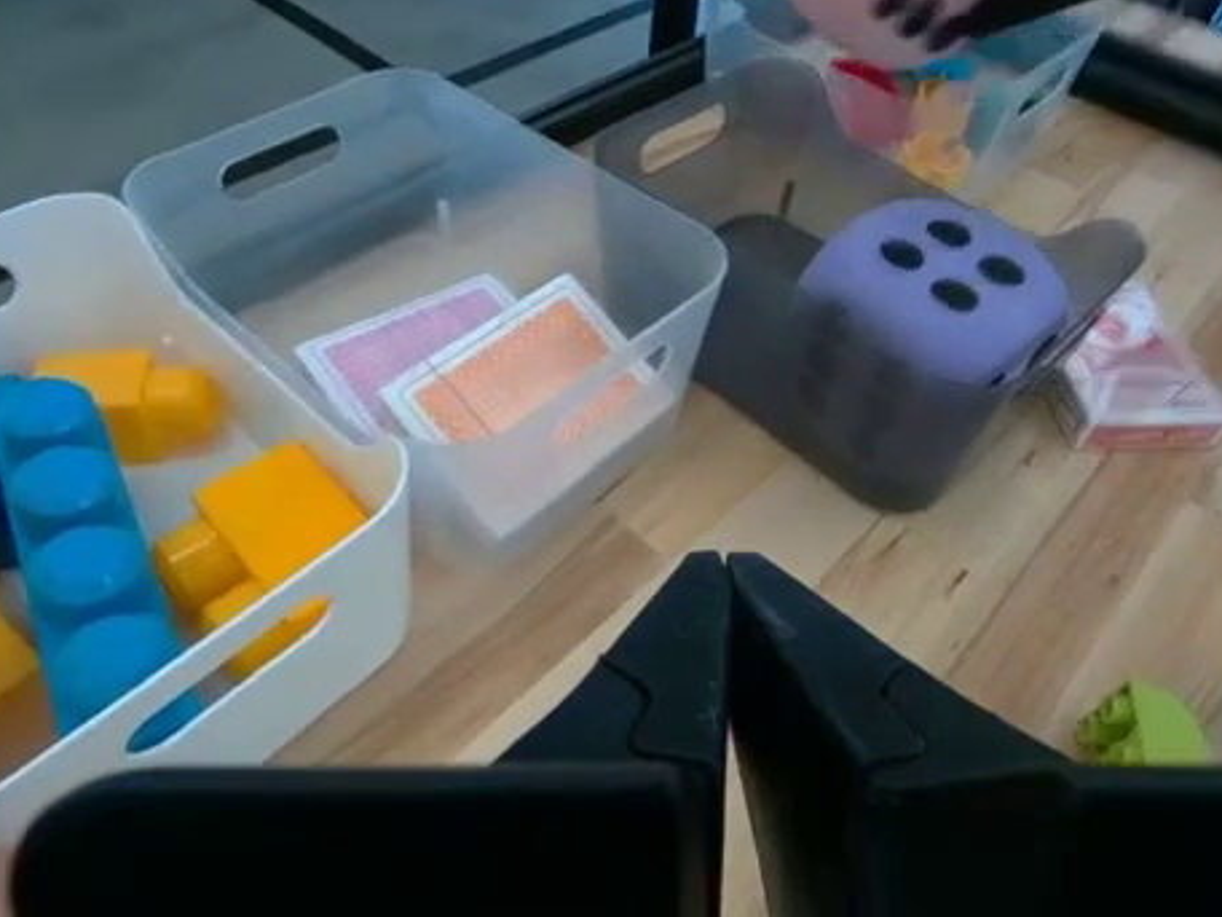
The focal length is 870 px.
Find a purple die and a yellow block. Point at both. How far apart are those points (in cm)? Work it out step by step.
Purple die: at (944, 285), depth ≈ 30.4 cm
Yellow block: at (162, 403), depth ≈ 32.2 cm
Offset across the image ≈ 28.9 cm
Depth offset = 32.2 − 30.4 = 1.8 cm
Straight-line distance = √(offset across the image² + depth offset²) = √(28.9² + 1.8²) = 29.0 cm
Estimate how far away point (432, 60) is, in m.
2.260
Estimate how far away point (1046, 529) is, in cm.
34.3
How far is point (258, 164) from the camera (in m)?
0.360
